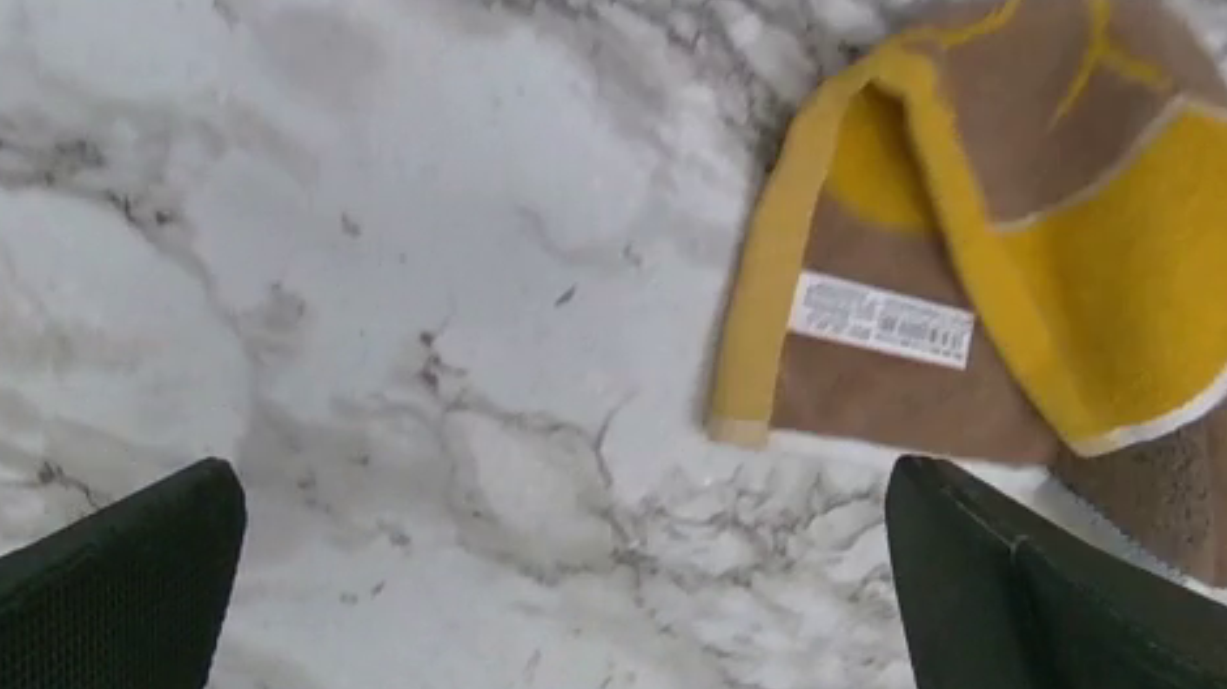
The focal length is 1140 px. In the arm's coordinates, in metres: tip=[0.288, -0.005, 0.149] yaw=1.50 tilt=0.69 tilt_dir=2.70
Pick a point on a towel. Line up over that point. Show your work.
Towel: pixel (1074, 275)
Spot straight below the gripper: (422, 292)
Error right in the picture ≈ 0.168 m
Error up in the picture ≈ -0.001 m
Picture right, in the arm's axes = (cos(yaw), sin(yaw)) = (cos(1.50), sin(1.50)) = (0.071, 0.997)
Picture up, in the arm's axes = (-sin(yaw), cos(yaw)) = (-0.997, 0.071)
Move = error right × picture right + error up × picture up = 0.168 × (0.071, 0.997) + (-0.001) × (-0.997, 0.071) = (0.013, 0.167) m
Goal = tip + move = (0.288, -0.005) + (0.013, 0.167) = (0.301, 0.162) m
Length of the move = √(0.013² + 0.167²) = 0.168 m
Lined up before the move (within 0.02 m)? 0.168 ≥ 0.02, so no
